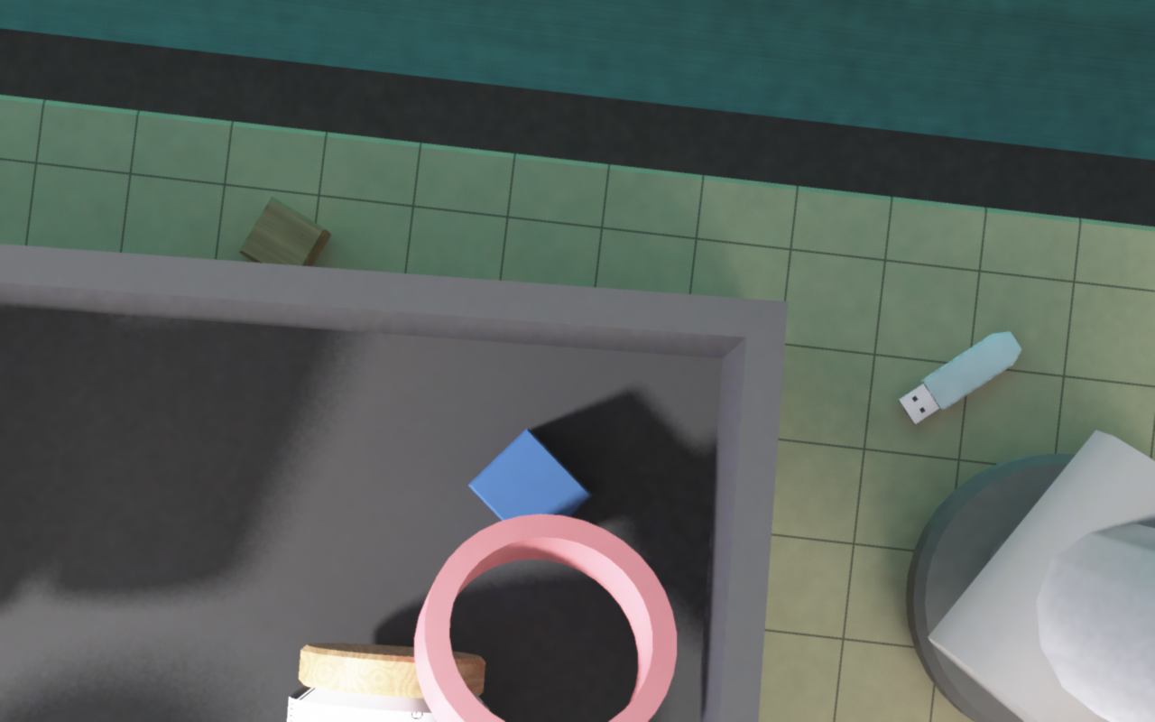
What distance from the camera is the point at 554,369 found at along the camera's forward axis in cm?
119.4

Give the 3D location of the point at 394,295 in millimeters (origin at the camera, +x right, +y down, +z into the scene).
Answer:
(-62, -22, 1027)

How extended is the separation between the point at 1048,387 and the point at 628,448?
168 mm

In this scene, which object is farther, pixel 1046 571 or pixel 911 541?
pixel 911 541

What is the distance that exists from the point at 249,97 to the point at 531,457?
2.452ft

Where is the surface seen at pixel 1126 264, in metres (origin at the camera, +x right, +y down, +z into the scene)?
(0.218, -0.038, 1.199)

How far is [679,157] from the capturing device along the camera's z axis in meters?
1.851

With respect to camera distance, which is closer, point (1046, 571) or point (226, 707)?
point (1046, 571)

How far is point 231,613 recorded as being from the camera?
46.83 inches

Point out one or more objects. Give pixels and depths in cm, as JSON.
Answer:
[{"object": "plug", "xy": [961, 375], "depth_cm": 118.9}, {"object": "jar", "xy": [368, 683], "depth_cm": 111.6}]

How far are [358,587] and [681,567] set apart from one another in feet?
0.418

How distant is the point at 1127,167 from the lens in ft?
6.073

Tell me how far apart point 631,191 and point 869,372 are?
11.8cm

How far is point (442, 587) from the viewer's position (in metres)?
1.106

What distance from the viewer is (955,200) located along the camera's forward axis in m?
1.850

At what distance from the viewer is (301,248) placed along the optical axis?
3.853 ft

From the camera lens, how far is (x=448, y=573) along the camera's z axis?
1109mm
